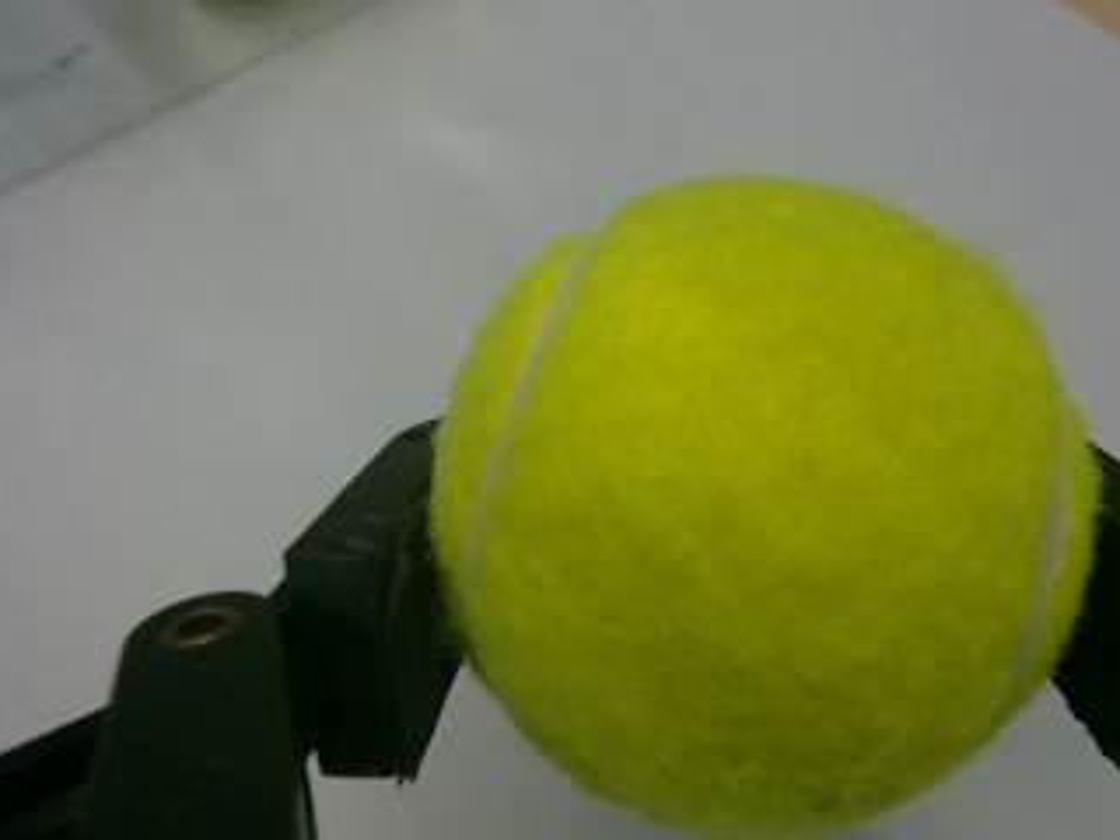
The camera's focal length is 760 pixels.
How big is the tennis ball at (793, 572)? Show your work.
Physical span ~ 5.8 cm
Endpoints: (614, 213), (905, 796)
Span in the image = sqrt((905 - 614)**2 + (796 - 213)**2) = 652 px
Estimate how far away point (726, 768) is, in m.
0.06
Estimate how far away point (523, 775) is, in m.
0.16
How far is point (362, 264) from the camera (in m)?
0.20
